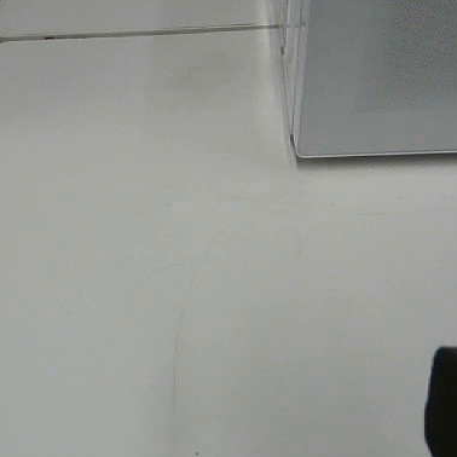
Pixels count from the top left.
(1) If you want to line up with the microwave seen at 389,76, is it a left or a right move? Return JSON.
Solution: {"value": "right"}
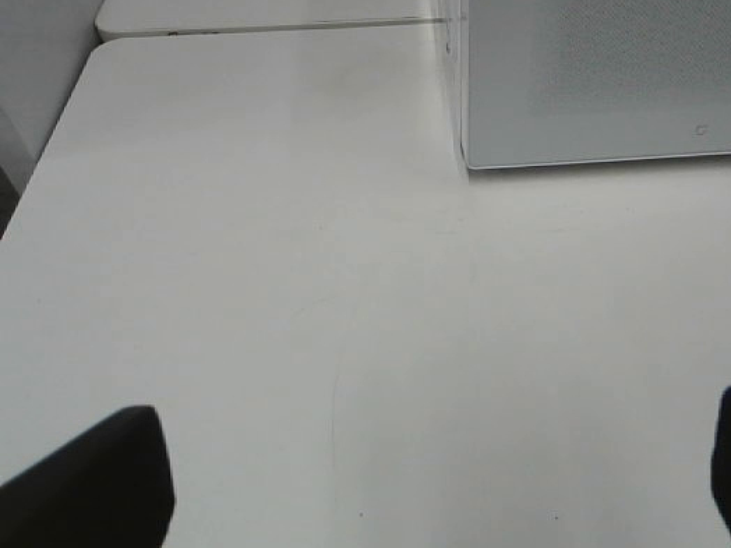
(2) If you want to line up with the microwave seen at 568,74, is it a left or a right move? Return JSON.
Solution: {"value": "right"}
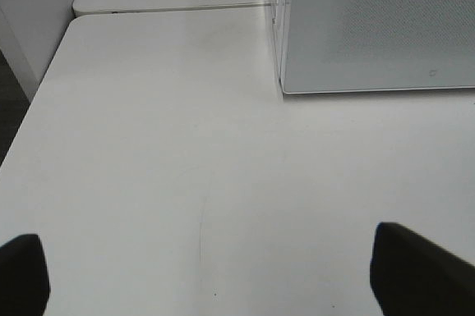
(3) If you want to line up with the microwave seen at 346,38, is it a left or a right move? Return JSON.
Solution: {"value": "right"}
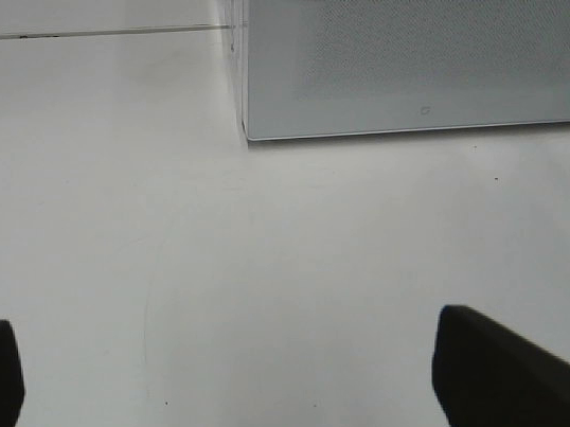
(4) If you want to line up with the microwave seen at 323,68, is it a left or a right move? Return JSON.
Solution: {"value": "right"}
